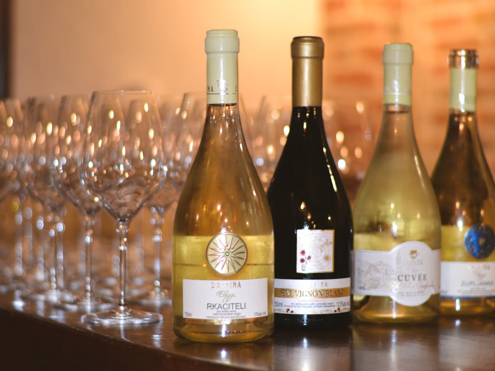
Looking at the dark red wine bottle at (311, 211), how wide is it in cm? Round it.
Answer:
8
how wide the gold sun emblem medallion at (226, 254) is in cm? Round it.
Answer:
4
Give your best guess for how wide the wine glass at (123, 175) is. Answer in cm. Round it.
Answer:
9
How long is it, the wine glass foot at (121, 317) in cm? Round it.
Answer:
8
